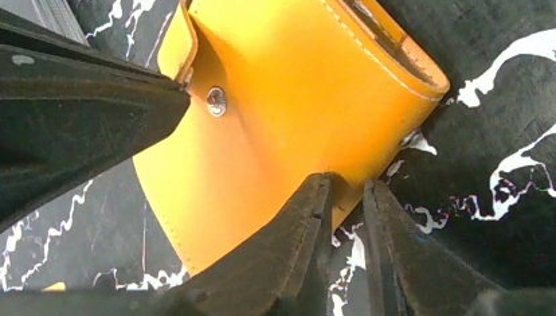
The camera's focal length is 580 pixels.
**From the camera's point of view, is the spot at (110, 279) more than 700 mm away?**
no

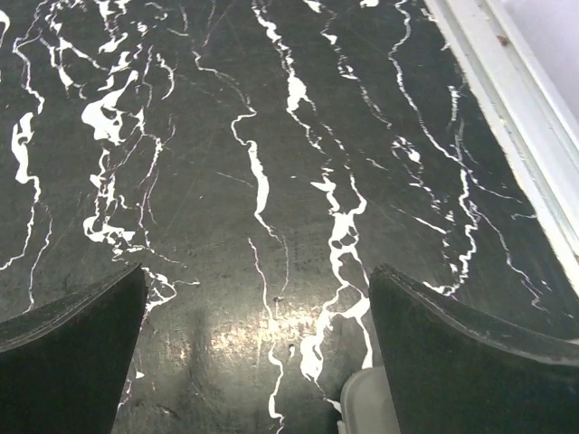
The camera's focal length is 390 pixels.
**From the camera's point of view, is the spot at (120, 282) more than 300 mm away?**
no

